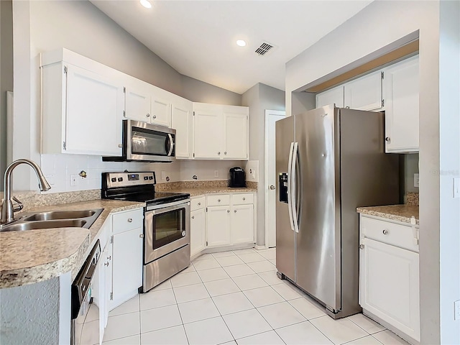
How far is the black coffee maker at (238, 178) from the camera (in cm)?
407.8
